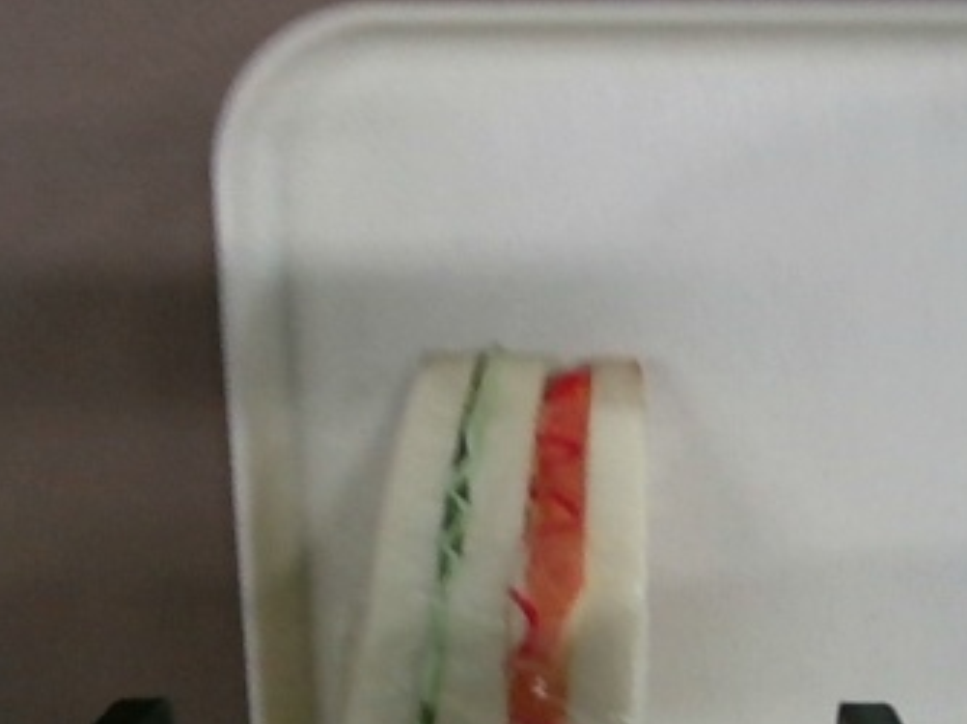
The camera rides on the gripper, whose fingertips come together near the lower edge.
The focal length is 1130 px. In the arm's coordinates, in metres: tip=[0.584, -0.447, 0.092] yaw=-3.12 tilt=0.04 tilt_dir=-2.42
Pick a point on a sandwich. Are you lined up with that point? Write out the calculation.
Sandwich: pixel (490, 696)
Where the gripper would land: (521, 638)
Offset right in the picture ≈ -0.005 m
Offset up in the picture ≈ -0.009 m
Picture right, in the arm's axes = (cos(yaw), sin(yaw)) = (cos(-3.12), sin(-3.12)) = (-1.000, -0.022)
Picture up, in the arm's axes = (-sin(yaw), cos(yaw)) = (0.022, -1.000)
Move = offset right × picture right + offset up × picture up = -0.005 × (-1.000, -0.022) + (-0.009) × (0.022, -1.000) = (0.005, 0.009) m
Target = tip + move = (0.584, -0.447) + (0.005, 0.009) = (0.589, -0.438) m
Distance to move = √(0.005² + 0.009²) = 0.010 m
Lined up (within 0.02 m)? 0.010 < 0.02, so yes
